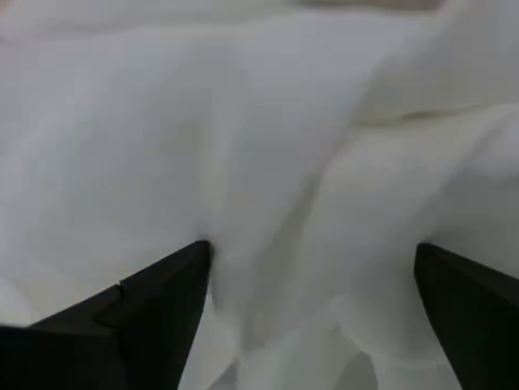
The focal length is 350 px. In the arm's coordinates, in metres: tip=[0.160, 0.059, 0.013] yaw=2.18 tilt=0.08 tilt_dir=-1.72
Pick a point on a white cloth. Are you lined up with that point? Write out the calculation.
White cloth: at (261, 272)
Going straight down, the gripper lands at: (314, 256)
Gap right in the picture ≈ -0.017 m
Gap up in the picture ≈ -0.007 m
Picture right, in the arm's axes = (cos(yaw), sin(yaw)) = (cos(2.18), sin(2.18)) = (-0.572, 0.820)
Picture up, in the arm's axes = (-sin(yaw), cos(yaw)) = (-0.820, -0.572)
Move = gap right × picture right + gap up × picture up = -0.017 × (-0.572, 0.820) + (-0.007) × (-0.820, -0.572) = (0.015, -0.010) m
Target = tip + move = (0.160, 0.059) + (0.015, -0.010) = (0.175, 0.049) m
Length of the move = √(0.015² + (-0.010)²) = 0.018 m
Lined up (within 0.02 m)? 0.018 < 0.02, so yes
